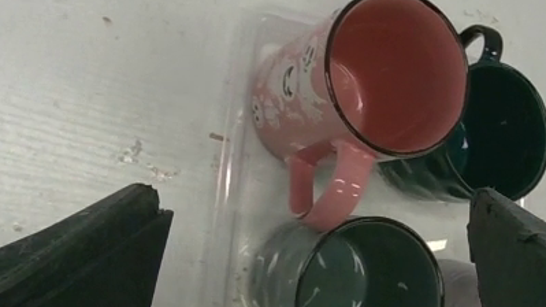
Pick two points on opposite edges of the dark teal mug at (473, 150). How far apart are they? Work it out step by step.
True span ~ 9.6 cm
Opposite edges: (444, 199), (521, 73)
Span in the image = sqrt((521 - 444)**2 + (199 - 73)**2) = 148 px
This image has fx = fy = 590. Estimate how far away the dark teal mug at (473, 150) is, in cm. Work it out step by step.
Distance = focal length * true span / span in the image = 590 * 9.6 / 148 = 38.3 cm
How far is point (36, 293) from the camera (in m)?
0.09
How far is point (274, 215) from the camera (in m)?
0.39
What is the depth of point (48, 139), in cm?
33.4
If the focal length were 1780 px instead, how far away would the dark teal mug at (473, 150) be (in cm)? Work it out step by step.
Distance = focal length * true span / span in the image = 1780 * 9.6 / 148 = 115.5 cm
